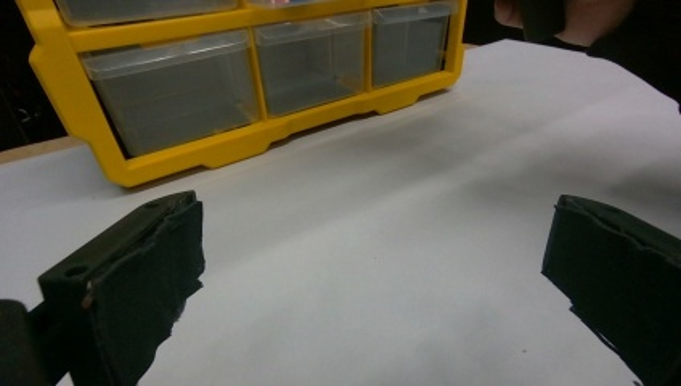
The estimated depth of the surface at (x=424, y=283) from the camera is 8 in.
Measured point to point, the surface at (x=456, y=192) and the surface at (x=211, y=225) are 7 in apart.
The estimated distance from the surface at (x=214, y=250) to the surface at (x=485, y=320) is 7 in.
